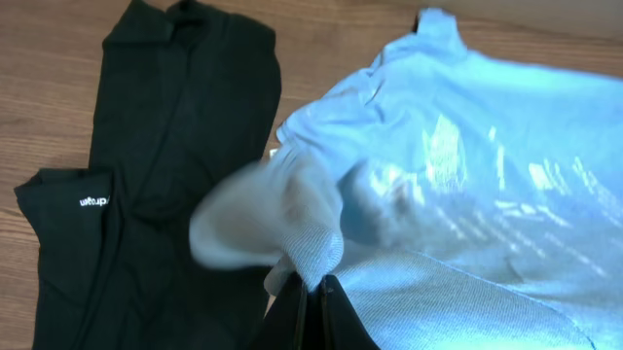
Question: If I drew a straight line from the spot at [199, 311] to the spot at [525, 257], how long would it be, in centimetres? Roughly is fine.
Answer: 42

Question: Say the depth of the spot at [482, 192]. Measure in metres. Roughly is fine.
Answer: 0.42

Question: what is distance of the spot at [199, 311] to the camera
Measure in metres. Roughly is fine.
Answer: 0.41

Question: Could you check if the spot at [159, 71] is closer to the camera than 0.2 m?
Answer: No

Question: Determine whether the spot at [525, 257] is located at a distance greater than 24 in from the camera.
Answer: No

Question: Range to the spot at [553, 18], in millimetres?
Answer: 432

